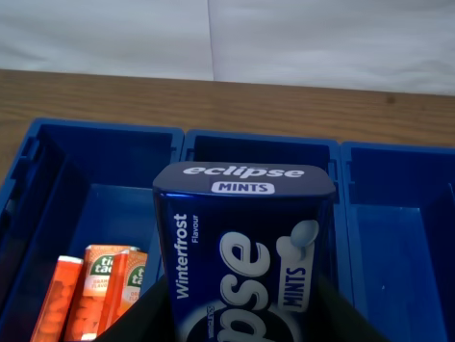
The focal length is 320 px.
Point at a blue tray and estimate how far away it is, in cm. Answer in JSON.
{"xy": [420, 153], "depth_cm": 20.6}
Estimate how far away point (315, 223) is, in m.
0.062
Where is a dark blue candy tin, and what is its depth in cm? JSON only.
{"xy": [243, 222], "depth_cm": 6.1}
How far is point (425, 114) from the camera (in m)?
0.325
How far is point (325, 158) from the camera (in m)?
0.208
